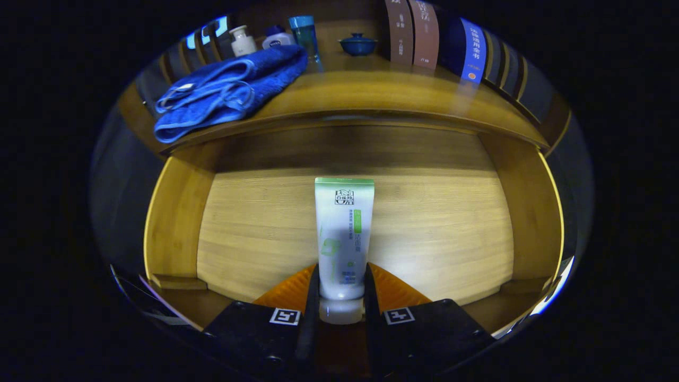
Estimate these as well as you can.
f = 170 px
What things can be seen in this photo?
Tube, gripper, towel, bottles, small lidded pot, books, wooden drawer
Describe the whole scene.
A gripper with orange and black fingers holds a pale squeeze tube in front of an open wooden compartment that looks like a drawer. On the wooden surface behind it are some cloth, a few bottles, a small lidded pot and what look like upright books. The wide-angle view is round with dark edges.
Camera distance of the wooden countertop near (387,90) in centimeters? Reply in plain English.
That's 11.8 centimeters.
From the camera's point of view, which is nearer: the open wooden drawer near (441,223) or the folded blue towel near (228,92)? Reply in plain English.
It's the folded blue towel.
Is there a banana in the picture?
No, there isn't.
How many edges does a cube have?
Twelve
